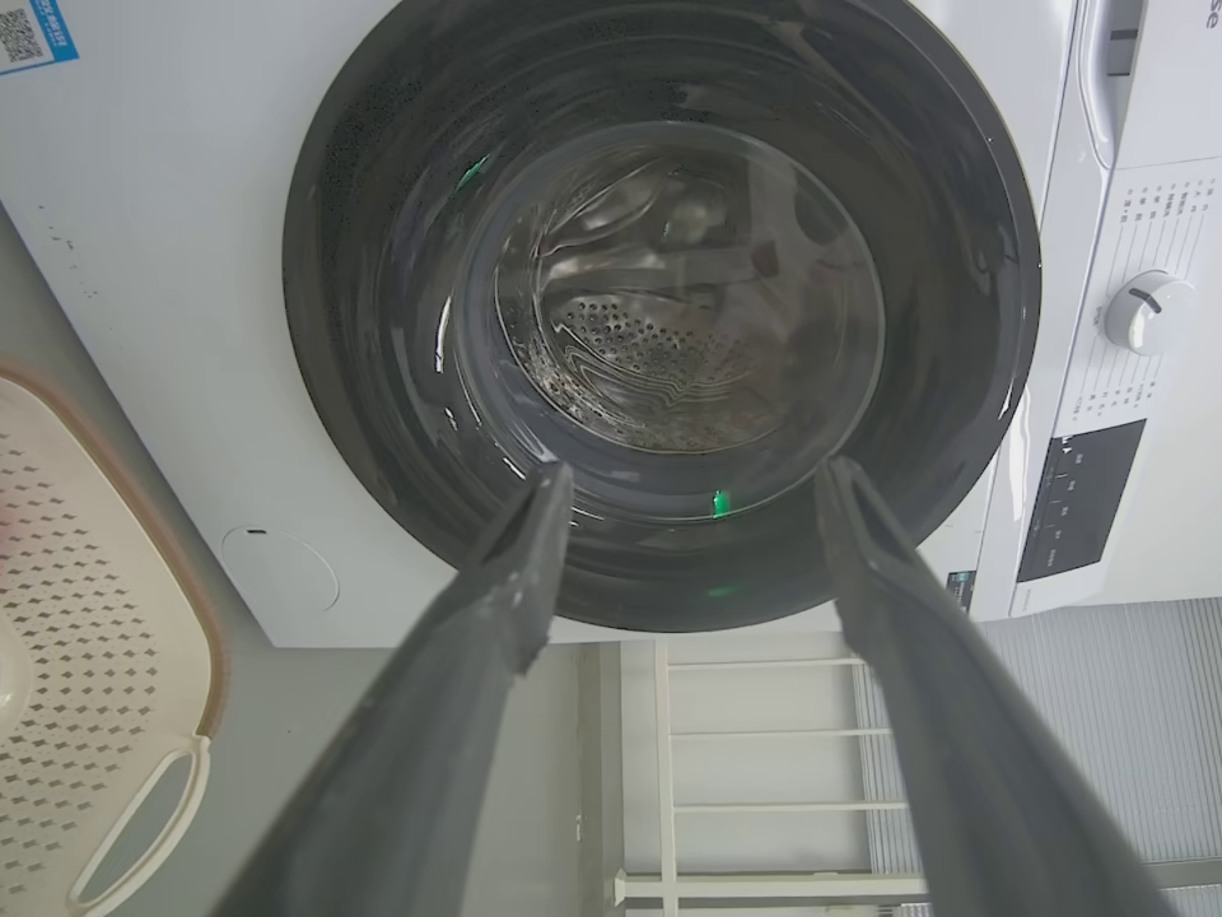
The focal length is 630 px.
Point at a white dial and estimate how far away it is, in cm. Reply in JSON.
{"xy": [1152, 307], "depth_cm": 41.9}
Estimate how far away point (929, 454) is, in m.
0.456
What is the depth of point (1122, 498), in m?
0.545
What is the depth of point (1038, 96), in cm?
36.7
